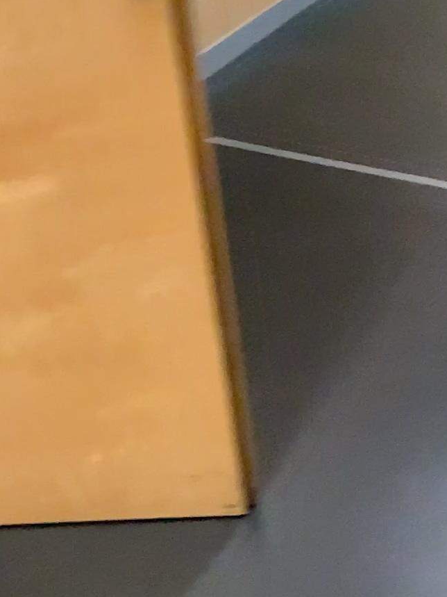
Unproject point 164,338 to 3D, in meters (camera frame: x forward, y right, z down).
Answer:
(1.55, -0.08, 0.06)

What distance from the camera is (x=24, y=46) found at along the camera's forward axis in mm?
1294

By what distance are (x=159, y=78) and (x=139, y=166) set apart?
126 mm

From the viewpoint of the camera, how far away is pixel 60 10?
1.27 m

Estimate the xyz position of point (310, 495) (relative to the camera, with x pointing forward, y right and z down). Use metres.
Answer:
(1.79, 0.14, 0.32)

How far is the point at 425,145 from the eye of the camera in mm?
2648

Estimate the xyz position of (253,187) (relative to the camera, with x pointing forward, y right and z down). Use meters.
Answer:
(2.57, 0.07, -0.26)

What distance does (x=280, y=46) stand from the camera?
321 cm

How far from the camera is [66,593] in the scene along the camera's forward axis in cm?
169

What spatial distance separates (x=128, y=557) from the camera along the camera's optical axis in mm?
1737

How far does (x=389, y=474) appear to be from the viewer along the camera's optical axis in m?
1.80

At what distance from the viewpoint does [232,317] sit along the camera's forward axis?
2157 millimetres

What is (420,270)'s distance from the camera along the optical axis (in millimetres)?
2237
